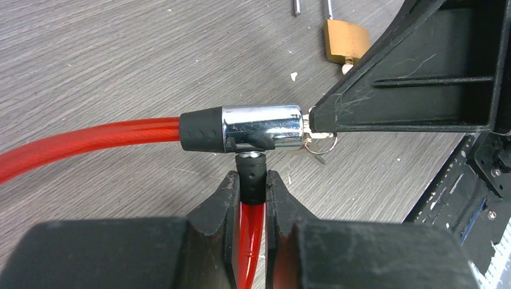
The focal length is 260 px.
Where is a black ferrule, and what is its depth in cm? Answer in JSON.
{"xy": [250, 165], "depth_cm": 12.9}
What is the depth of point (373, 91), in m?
0.13
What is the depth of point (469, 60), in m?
0.12
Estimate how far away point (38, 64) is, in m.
0.19
